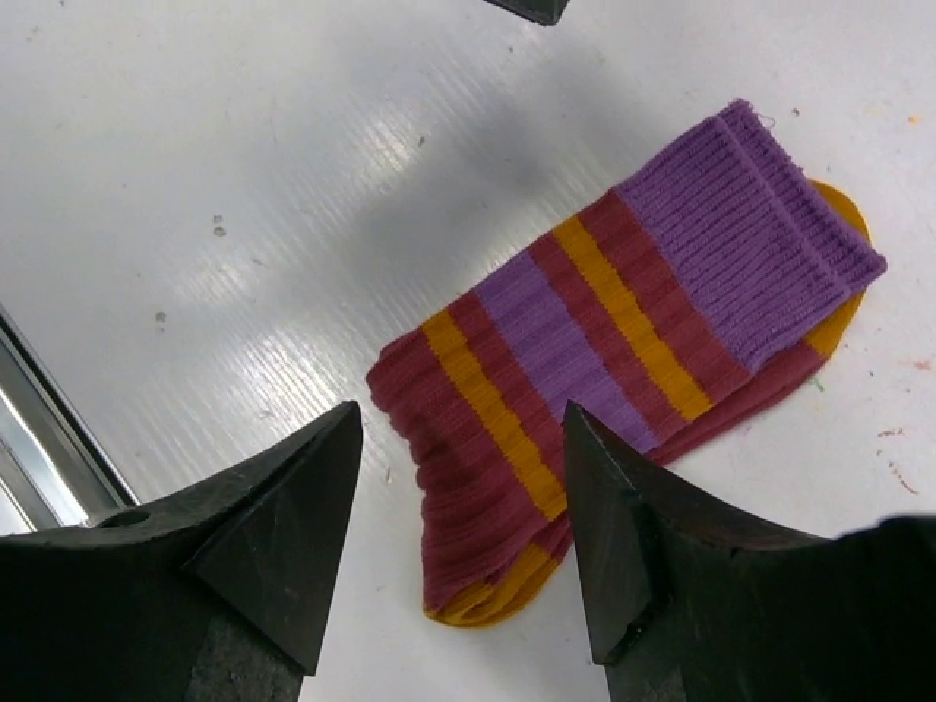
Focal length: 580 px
width across the purple cuff ... 7.4 cm
depth reading for the purple cuff ... 18.3 cm
